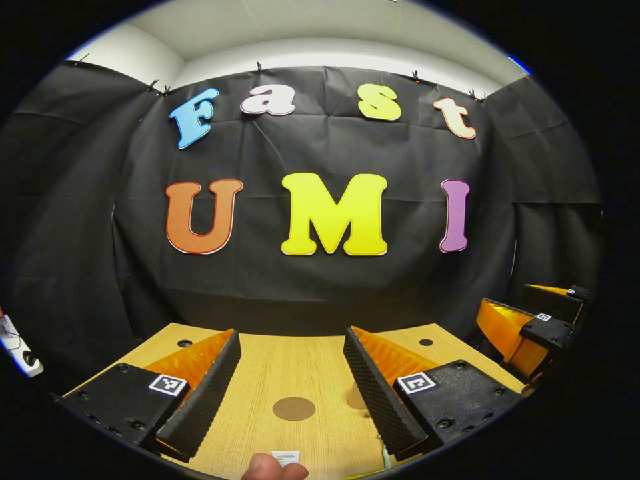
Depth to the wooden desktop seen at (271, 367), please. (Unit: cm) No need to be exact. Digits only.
47
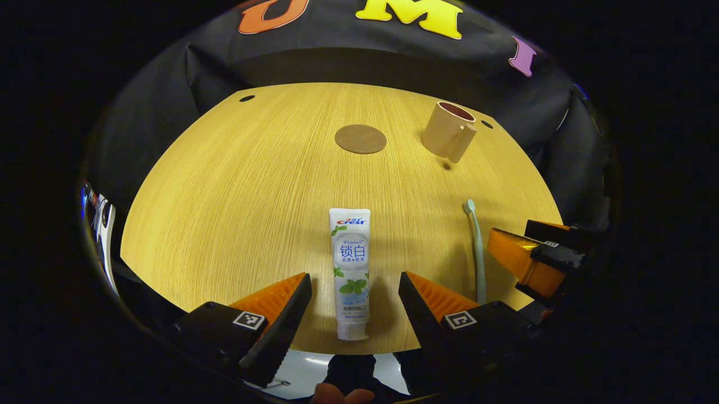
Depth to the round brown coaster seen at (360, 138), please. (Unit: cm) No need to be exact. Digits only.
29
